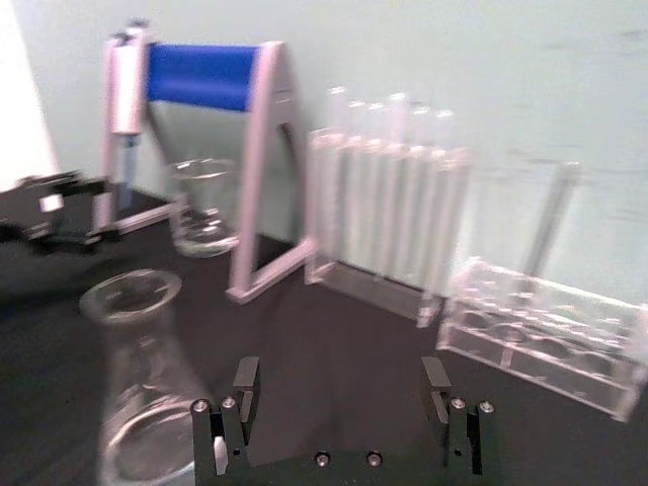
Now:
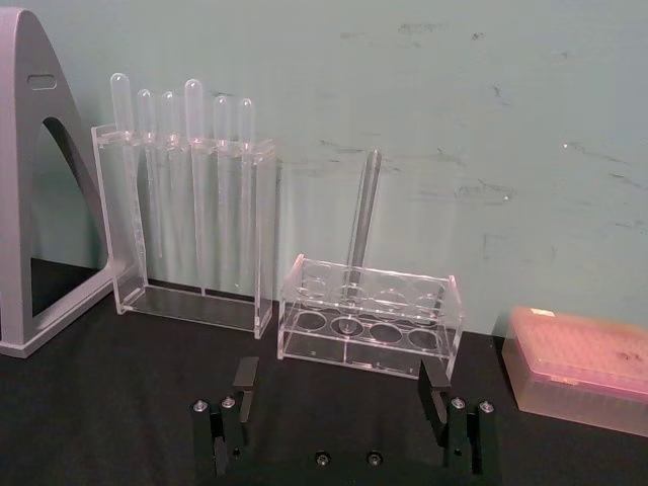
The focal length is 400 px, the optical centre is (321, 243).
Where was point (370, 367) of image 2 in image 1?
[531, 378]
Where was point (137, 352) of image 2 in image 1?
[322, 317]
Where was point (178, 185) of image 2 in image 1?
[370, 181]
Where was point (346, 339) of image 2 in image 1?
[511, 346]
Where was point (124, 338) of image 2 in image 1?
[312, 304]
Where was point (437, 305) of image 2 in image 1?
[622, 332]
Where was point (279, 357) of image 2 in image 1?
[438, 348]
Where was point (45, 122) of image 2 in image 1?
[280, 126]
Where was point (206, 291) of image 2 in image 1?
[382, 276]
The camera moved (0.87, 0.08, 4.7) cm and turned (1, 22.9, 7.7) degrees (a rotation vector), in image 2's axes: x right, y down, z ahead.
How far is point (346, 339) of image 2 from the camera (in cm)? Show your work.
Match in image 1: (511, 346)
Lens distortion: small
Without the rotation = (511, 346) rotated by (-1, -22.9, -7.7) degrees = (350, 329)
Shift in y = 329 − 339 = -10 px
Pixels from centre = 329 − 243 = 86 px
Depth = (focal length × move down − pixels from centre × move ahead) ÷ shift = (400 × 0.08 − 86 × 4.7) ÷ (-10) = (32 − 404.2) ÷ (-10) = -372.2 ÷ (-10) = 37.2 cm
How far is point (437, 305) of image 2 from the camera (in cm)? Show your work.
Match in image 1: (622, 332)
Lens distortion: small
Without the rotation = (622, 332) rotated by (-1, -22.9, -7.7) degrees = (429, 298)
Shift in x = 429 − 437 = -8 px, too small to triangulate
Estimated depth ≈ 41.2 cm
